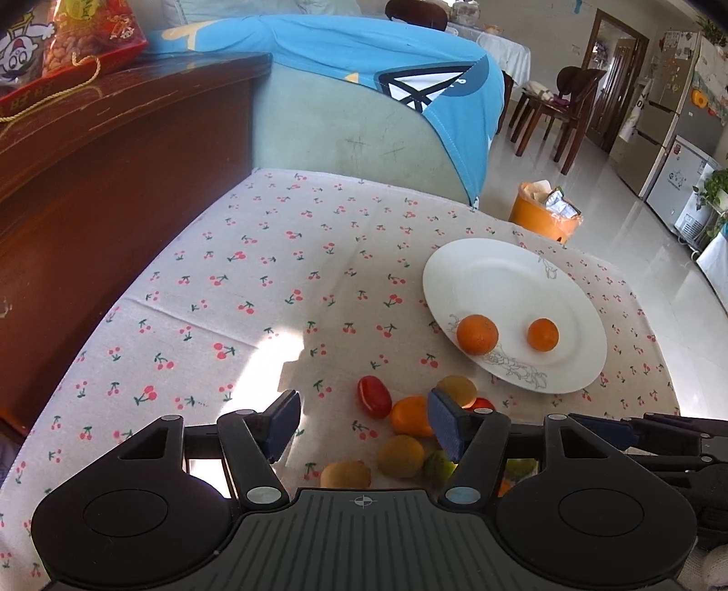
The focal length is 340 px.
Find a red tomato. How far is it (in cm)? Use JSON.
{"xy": [372, 394], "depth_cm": 21.9}
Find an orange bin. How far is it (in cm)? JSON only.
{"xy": [529, 214], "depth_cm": 77.3}
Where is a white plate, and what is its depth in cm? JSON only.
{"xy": [496, 280], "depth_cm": 34.3}
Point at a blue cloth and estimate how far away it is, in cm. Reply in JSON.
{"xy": [441, 74], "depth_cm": 31.8}
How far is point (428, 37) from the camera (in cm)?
29.5
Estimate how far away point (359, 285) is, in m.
0.306
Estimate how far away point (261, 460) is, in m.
0.075
